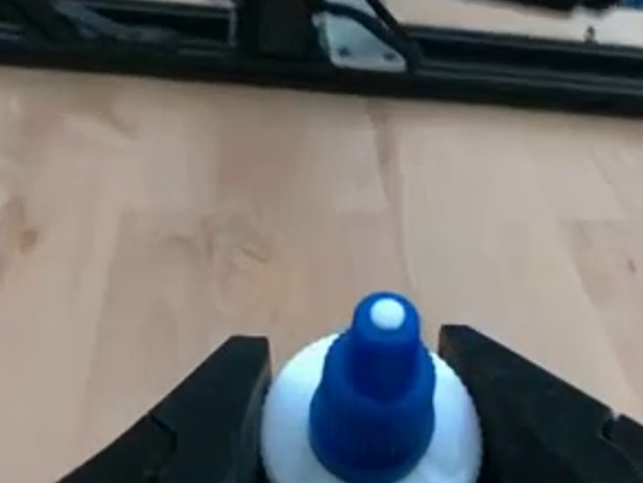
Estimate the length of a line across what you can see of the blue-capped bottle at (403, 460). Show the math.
Physical span: about 2.5 cm
Edge pixels: (263, 455), (480, 463)
Span in the image = sqrt((480 - 263)^2 + (463 - 455)^2) = 217 px
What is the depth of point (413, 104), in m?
0.466
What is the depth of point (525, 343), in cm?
32.5
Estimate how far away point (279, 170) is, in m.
0.399
